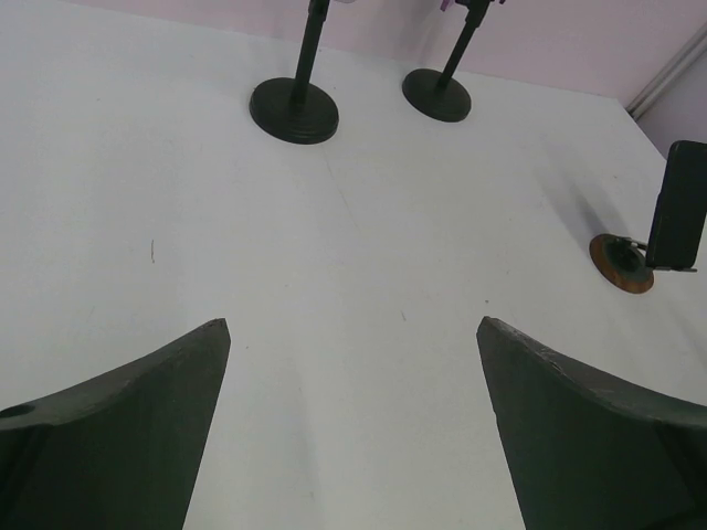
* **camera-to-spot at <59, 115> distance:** 44.2 cm
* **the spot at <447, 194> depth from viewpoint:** 55.3 cm
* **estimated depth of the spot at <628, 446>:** 6.7 cm
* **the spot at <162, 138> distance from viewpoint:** 46.5 cm
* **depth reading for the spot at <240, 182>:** 46.2 cm
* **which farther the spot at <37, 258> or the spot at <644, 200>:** the spot at <644, 200>
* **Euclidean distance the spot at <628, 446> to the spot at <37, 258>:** 42.3 cm
